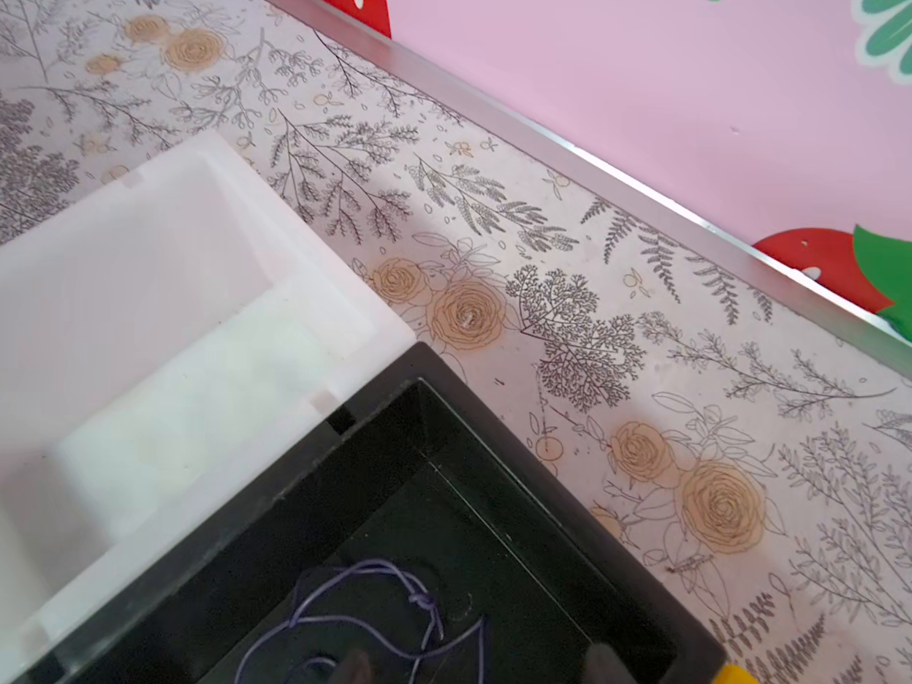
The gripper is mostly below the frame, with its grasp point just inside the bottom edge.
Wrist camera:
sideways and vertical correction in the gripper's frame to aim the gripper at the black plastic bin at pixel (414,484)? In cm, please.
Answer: The alignment correction needed for the black plastic bin at pixel (414,484) in the end effector's frame is 2.9 cm left and 3.9 cm down.
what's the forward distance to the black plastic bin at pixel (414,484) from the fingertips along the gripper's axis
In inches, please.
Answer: 4.5 in more.
